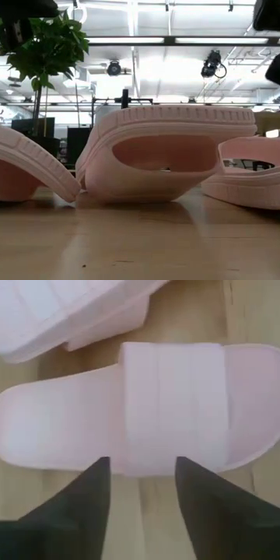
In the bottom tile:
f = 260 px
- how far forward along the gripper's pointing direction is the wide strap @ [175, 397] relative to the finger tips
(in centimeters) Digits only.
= 6.9
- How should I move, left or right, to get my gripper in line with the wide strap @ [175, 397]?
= right
